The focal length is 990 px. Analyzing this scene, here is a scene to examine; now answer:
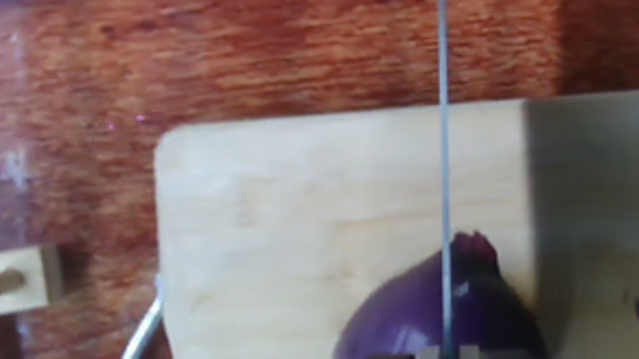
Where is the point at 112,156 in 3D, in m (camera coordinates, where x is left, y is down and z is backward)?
(0.076, -0.009, -0.386)

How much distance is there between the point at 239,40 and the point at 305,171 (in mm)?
58

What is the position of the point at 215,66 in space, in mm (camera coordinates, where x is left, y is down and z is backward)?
(39, -42, -378)

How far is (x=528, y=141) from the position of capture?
345mm

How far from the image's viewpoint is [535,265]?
0.346 m

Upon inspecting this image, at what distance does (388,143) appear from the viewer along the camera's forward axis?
35.3 centimetres

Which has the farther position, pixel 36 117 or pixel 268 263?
pixel 36 117

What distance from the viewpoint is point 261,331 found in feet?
1.190

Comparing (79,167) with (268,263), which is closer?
(268,263)

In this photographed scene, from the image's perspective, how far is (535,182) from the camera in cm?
34.5

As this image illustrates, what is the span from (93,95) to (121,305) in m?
0.079

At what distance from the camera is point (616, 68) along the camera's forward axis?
0.354m

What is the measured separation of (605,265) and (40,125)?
215 millimetres

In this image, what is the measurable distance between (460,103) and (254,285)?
0.099 metres

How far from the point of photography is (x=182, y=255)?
36.7 cm

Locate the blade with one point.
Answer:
(443, 82)

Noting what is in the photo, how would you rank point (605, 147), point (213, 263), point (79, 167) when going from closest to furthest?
1. point (605, 147)
2. point (213, 263)
3. point (79, 167)

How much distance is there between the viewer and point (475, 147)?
1.141ft
